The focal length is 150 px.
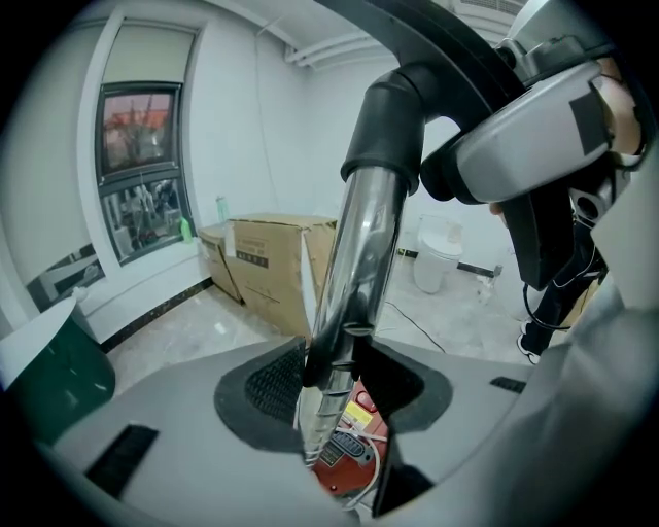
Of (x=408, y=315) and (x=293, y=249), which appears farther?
(x=408, y=315)

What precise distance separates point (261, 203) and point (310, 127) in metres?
1.272

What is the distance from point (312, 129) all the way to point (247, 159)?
41.55 inches

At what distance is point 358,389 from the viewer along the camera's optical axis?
290 millimetres

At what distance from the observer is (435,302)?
3.742ft

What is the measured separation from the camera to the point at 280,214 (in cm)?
82.3

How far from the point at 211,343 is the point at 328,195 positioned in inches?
79.01

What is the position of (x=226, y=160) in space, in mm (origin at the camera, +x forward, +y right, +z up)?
(1042, -908, 867)

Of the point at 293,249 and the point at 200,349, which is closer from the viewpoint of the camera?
the point at 293,249

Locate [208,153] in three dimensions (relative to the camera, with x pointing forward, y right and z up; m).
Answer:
(0.894, -0.981, 0.853)

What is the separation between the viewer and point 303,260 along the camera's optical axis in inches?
22.66

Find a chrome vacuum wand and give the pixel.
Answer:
(360,258)

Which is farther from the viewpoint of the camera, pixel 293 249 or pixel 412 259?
pixel 412 259

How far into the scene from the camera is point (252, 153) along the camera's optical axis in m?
1.242

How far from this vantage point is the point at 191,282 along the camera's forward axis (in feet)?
3.419

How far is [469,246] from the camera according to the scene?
4.981 feet

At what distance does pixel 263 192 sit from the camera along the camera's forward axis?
1489 millimetres

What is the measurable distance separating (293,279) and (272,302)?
0.870 ft

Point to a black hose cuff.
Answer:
[391, 129]
